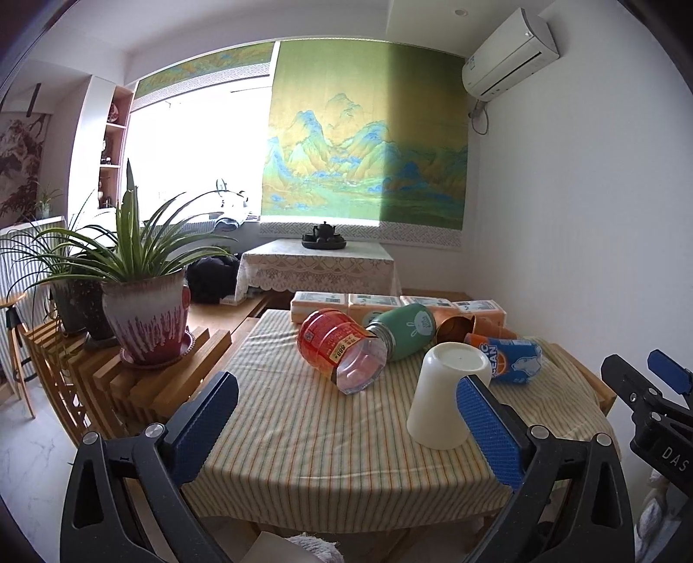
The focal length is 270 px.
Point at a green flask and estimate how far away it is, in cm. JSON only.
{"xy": [402, 331], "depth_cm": 37.3}
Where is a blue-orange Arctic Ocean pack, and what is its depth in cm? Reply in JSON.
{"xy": [511, 357], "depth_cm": 32.4}
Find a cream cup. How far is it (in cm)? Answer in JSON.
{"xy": [446, 389], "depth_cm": 22.0}
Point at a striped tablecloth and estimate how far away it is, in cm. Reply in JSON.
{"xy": [312, 433], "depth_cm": 25.3}
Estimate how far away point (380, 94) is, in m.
1.489
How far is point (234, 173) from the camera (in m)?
2.313
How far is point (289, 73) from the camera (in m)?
1.420
